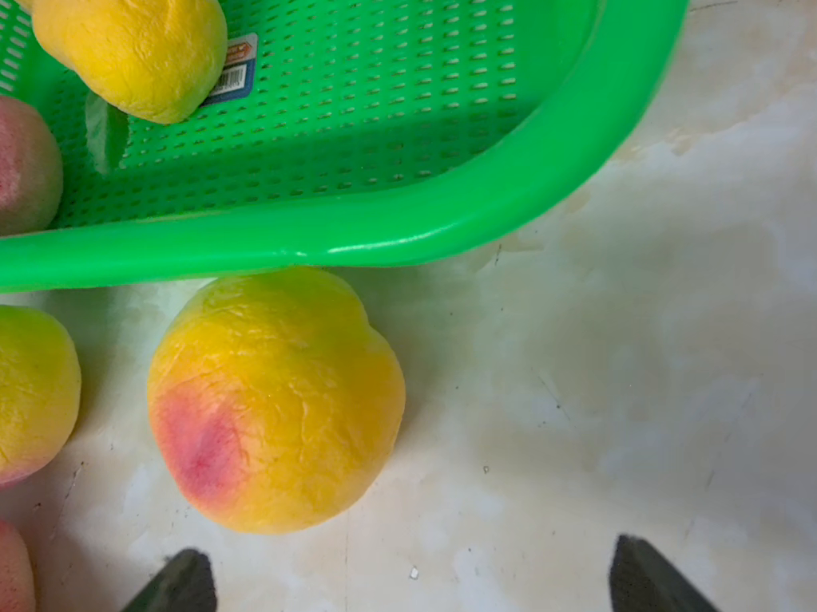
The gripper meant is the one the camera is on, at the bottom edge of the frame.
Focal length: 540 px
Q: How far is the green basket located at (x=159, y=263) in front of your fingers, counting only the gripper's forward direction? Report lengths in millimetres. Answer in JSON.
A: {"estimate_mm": 57}
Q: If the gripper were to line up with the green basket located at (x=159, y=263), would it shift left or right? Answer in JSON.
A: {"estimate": "left"}
